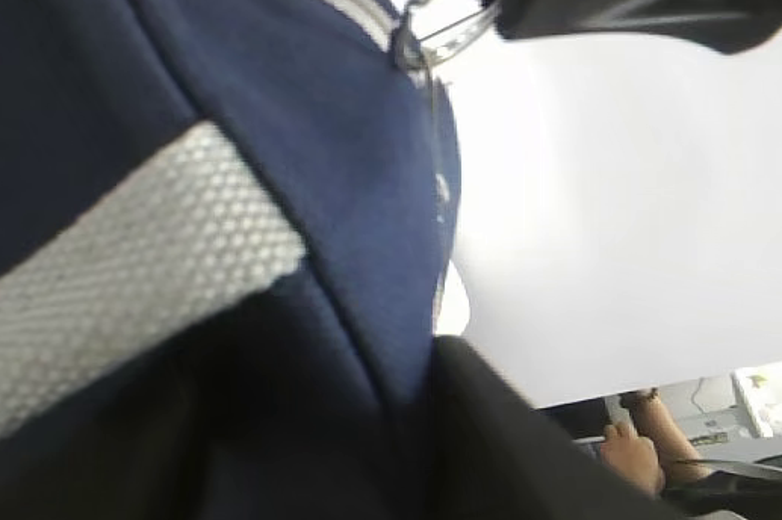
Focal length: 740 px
From the fingertips, the distance to the grey webbing handle at (85, 310) comes to two inches.
